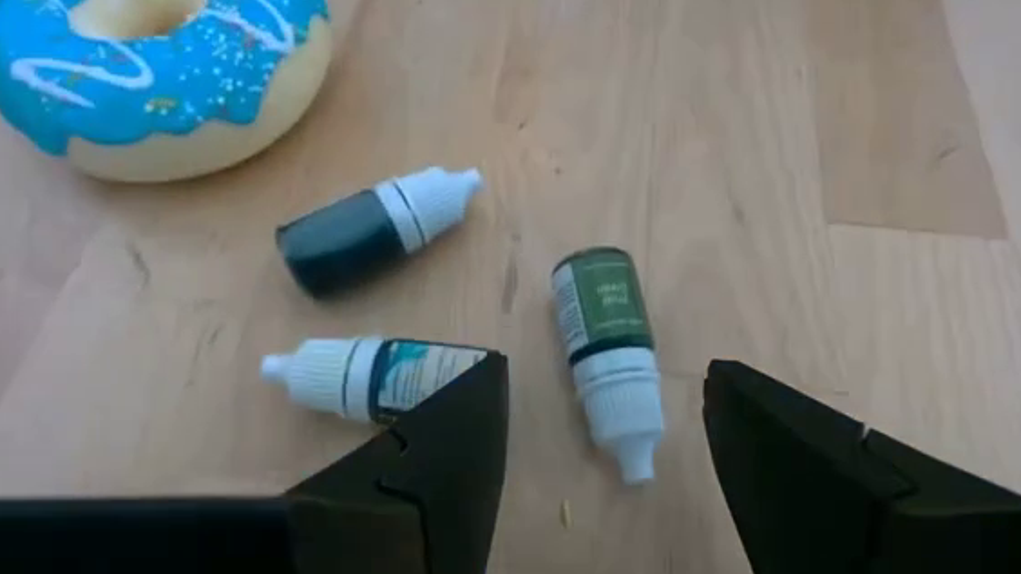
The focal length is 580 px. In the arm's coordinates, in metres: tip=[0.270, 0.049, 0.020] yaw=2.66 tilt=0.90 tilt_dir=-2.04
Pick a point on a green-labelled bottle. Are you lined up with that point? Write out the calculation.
Green-labelled bottle: at (609, 357)
Spot straight below the gripper: (601, 394)
Gap right in the image ~ 0.002 m
Gap up in the image ~ 0.007 m
Image right, in the arm's axes = (cos(yaw), sin(yaw)) = (cos(2.66), sin(2.66)) = (-0.886, 0.463)
Image up, in the arm's axes = (-sin(yaw), cos(yaw)) = (-0.463, -0.886)
Move = gap right * image right + gap up * image up = 0.002 * (-0.886, 0.463) + 0.007 * (-0.463, -0.886) = (-0.005, -0.005) m
New position = tip + move = (0.270, 0.049) + (-0.005, -0.005) = (0.265, 0.044) m
Distance to move = sqrt((-0.005)**2 + (-0.005)**2) = 0.007 m
Lined up (within 0.02 m)? 0.007 < 0.02, so yes
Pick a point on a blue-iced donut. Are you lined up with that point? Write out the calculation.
Blue-iced donut: at (149, 47)
Spot straight below the gripper: (601, 394)
Gap right in the image ~ -0.106 m
Gap up in the image ~ 0.077 m
Image right, in the arm's axes = (cos(yaw), sin(yaw)) = (cos(2.66), sin(2.66)) = (-0.886, 0.463)
Image up, in the arm's axes = (-sin(yaw), cos(yaw)) = (-0.463, -0.886)
Move = gap right * image right + gap up * image up = -0.106 * (-0.886, 0.463) + 0.077 * (-0.463, -0.886) = (0.058, -0.117) m
New position = tip + move = (0.270, 0.049) + (0.058, -0.117) = (0.328, -0.068) m
Distance to move = sqrt(0.058**2 + (-0.117)**2) = 0.131 m
Lined up (within 0.02 m)? 0.131 >= 0.02, so no
